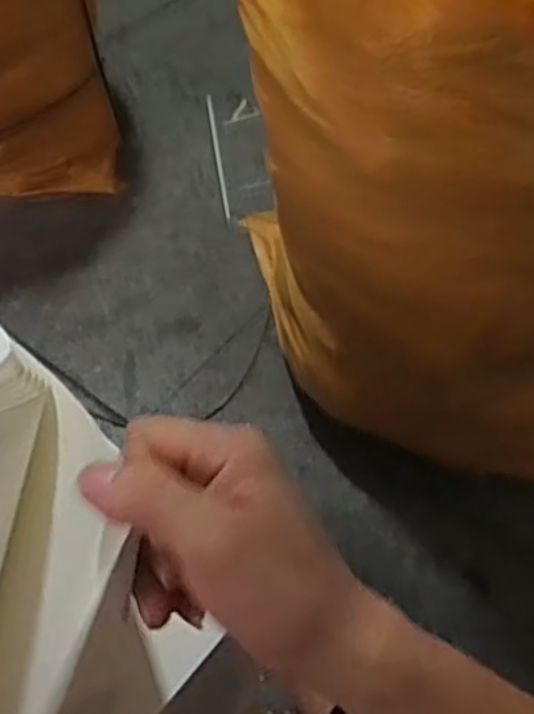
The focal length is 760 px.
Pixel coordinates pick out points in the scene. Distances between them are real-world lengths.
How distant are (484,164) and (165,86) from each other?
140.2 centimetres

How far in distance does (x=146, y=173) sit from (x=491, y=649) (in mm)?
1352

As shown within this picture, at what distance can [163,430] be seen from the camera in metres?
0.308

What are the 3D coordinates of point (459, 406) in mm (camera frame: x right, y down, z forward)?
(356, 88, 1408)

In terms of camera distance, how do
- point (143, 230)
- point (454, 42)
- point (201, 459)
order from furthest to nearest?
point (143, 230)
point (454, 42)
point (201, 459)

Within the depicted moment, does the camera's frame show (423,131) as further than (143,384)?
No

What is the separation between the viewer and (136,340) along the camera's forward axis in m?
1.694

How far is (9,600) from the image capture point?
1.149ft

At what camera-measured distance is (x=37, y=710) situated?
0.309 m

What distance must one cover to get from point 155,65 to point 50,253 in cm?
77.5

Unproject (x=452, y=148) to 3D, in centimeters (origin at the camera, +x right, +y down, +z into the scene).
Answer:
(25.7, -28.8, 101.7)

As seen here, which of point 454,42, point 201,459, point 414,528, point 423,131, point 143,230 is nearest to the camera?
point 201,459

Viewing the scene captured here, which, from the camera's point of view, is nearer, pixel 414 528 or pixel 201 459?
pixel 201 459

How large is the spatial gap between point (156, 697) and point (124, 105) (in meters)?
1.989

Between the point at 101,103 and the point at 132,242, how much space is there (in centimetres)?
38.1

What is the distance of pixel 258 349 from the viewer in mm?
1686

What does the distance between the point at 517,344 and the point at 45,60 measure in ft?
4.027

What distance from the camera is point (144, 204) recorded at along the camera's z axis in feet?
6.282

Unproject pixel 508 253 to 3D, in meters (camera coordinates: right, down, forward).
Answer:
(0.375, -0.162, 1.156)

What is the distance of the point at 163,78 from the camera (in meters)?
2.205

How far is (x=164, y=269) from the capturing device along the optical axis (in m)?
1.805

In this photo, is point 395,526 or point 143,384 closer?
point 395,526

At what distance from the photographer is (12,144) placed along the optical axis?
71.88 inches
